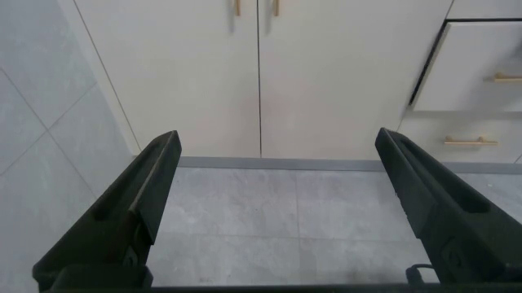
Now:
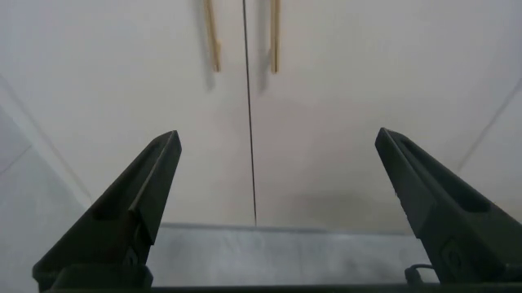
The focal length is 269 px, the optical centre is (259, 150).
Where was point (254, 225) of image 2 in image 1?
[260, 157]
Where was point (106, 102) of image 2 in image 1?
[163, 44]
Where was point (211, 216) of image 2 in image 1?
[227, 146]
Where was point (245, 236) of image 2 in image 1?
[251, 172]
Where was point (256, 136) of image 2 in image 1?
[262, 72]
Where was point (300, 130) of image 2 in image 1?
[292, 67]
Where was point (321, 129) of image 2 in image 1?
[307, 66]
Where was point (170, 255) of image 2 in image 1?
[193, 183]
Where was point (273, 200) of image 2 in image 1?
[274, 130]
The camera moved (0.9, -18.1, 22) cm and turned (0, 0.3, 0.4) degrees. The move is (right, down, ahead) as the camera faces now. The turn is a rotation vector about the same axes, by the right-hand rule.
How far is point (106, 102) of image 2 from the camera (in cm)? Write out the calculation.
Same point in image 1: (163, 44)
Lens distortion: small
With the camera's turn undone = (163, 44) rotated by (0, -0.3, -0.4) degrees = (161, 44)
Parallax in y = 44 - 102 = -58 px
Pixels from centre = 44 - 150 = -106 px
Depth = (focal length * move down - pixels from centre * move ahead) / parallax = (269 * (-18.1) - (-106) * 22) / (-58) = (-4868.9 - (-2332)) / (-58) = -2536.9 / (-58) = 43.7 cm
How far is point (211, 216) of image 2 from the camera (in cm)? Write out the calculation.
Same point in image 1: (227, 146)
Lens distortion: small
With the camera's turn undone = (227, 146) rotated by (0, -0.3, -0.4) degrees = (226, 146)
Parallax in y = 146 - 216 = -70 px
Pixels from centre = 146 - 150 = -4 px
Depth = (focal length * move down - pixels from centre * move ahead) / parallax = (269 * (-18.1) - (-4) * 22) / (-70) = (-4868.9 - (-88)) / (-70) = -4780.9 / (-70) = 68.3 cm
